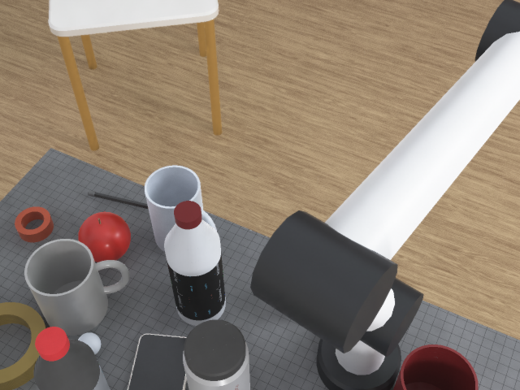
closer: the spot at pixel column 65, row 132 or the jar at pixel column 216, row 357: The jar at pixel column 216, row 357.
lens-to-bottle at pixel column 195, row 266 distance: 77.6 cm.
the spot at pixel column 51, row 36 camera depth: 243.9 cm.
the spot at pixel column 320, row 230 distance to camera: 50.8 cm.
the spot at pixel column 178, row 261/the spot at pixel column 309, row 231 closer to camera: The spot at pixel column 309, row 231.
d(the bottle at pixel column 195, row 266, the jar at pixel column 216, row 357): 12.1 cm.
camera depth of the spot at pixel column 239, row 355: 69.5 cm.
